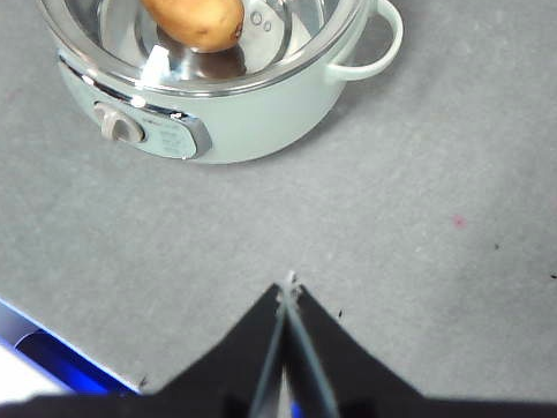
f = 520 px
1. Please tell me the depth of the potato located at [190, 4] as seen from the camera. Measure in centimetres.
38.2 cm
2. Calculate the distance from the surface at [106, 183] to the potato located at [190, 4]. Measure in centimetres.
16.9 cm
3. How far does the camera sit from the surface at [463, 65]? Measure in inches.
19.5 in
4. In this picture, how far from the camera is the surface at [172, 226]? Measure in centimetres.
44.4 cm
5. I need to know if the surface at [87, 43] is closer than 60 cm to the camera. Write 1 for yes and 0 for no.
1
